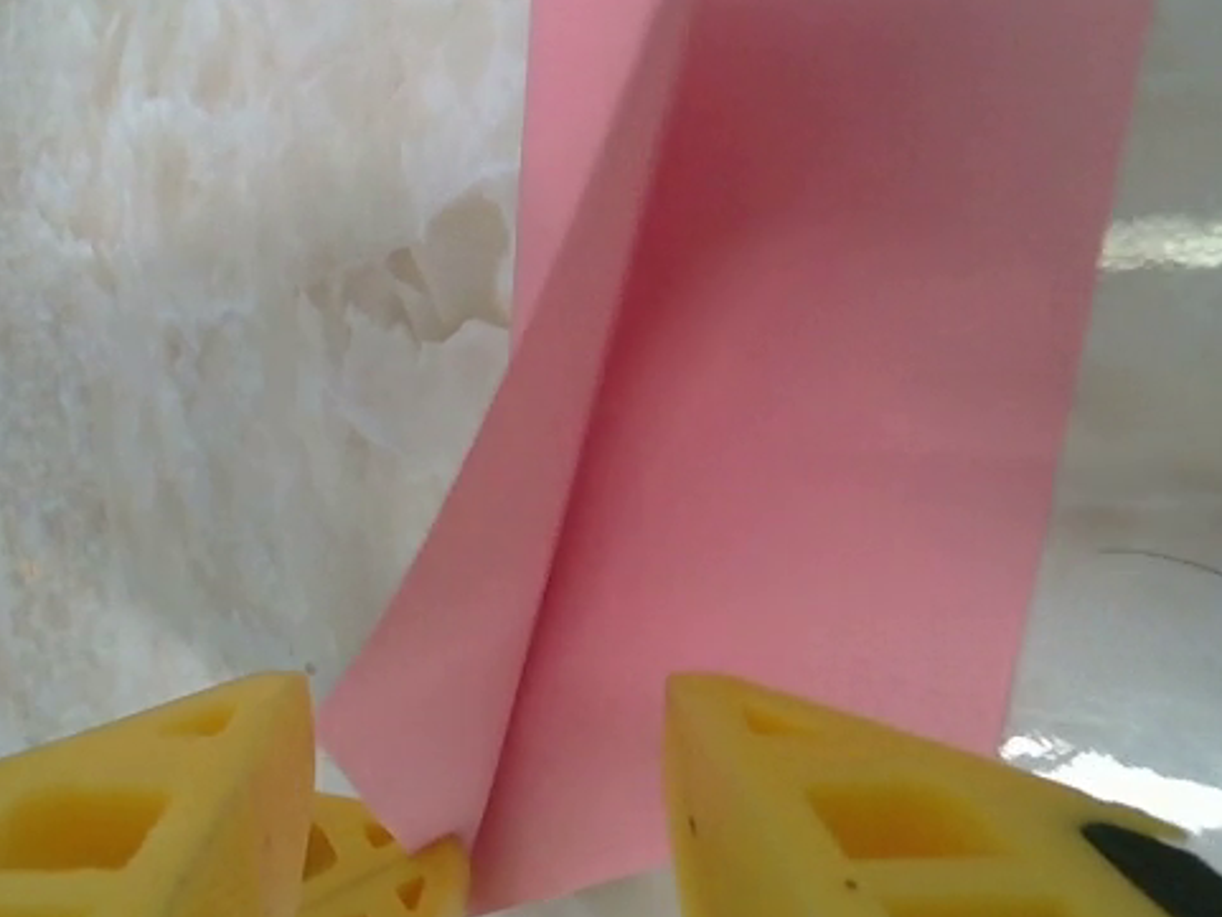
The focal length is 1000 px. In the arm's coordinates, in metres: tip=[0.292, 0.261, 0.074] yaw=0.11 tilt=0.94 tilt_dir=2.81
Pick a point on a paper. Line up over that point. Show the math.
Paper: pixel (763, 458)
Where the gripper would land: (862, 572)
Error right in the image ≈ -0.016 m
Error up in the image ≈ 0.013 m
Image right, in the arm's axes = (cos(yaw), sin(yaw)) = (cos(0.11), sin(0.11)) = (0.994, 0.110)
Image up, in the arm's axes = (-sin(yaw), cos(yaw)) = (-0.110, 0.994)
Move = error right * image right + error up * image up = -0.016 * (0.994, 0.110) + 0.013 * (-0.110, 0.994) = (-0.017, 0.011) m
New position = tip + move = (0.292, 0.261) + (-0.017, 0.011) = (0.275, 0.272) m
Length of the move = sqrt((-0.017)^2 + 0.011^2) = 0.02025 m
Lined up to begin with (within 0.02 m)? 0.02025 >= 0.02, so no
